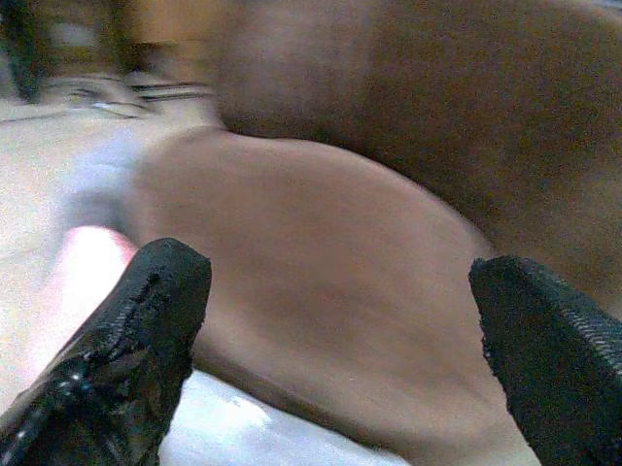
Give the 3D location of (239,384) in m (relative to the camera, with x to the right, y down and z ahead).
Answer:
(-0.080, 0.166, 0.428)

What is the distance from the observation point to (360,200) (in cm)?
63.8

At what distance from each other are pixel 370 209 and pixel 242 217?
0.669 ft

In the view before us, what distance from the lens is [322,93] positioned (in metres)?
0.807

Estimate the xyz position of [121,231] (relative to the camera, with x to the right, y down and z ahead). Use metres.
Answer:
(-0.294, 0.000, 0.604)

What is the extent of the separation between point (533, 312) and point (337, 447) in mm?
362

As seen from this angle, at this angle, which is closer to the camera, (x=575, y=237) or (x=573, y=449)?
(x=573, y=449)

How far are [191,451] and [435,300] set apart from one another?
1.056ft

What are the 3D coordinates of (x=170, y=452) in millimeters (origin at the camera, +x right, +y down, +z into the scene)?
(-134, 208, 369)

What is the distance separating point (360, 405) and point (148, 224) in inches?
14.56

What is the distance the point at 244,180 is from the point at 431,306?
0.332 meters

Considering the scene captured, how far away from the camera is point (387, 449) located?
0.394 m

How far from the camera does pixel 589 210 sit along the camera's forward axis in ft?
1.421

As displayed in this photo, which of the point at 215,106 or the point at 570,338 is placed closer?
the point at 570,338

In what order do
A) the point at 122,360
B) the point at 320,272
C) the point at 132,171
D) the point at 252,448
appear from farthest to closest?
the point at 132,171
the point at 320,272
the point at 252,448
the point at 122,360

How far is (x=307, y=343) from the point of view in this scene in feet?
1.403

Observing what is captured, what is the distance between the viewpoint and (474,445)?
1.339ft

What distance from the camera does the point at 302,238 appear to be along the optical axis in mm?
529

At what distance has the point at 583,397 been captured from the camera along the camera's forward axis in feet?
0.208

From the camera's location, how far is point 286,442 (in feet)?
1.236

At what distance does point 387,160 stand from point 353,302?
0.428m

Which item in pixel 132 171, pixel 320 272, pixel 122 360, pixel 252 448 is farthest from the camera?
pixel 132 171

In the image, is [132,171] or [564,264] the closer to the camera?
[564,264]
